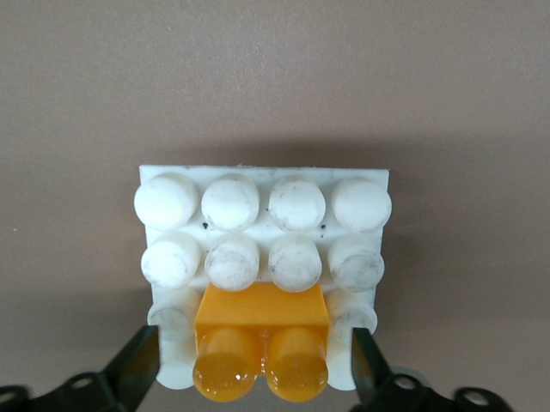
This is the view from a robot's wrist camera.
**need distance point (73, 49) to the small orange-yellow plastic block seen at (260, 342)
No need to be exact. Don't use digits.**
seventeen centimetres

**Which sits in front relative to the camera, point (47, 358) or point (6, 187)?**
point (6, 187)

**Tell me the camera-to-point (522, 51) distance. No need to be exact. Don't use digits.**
sixteen centimetres

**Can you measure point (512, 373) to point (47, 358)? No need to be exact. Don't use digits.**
thirty centimetres

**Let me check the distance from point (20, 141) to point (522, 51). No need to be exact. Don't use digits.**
twenty-six centimetres

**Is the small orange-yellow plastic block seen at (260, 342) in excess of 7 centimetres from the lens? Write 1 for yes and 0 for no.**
1

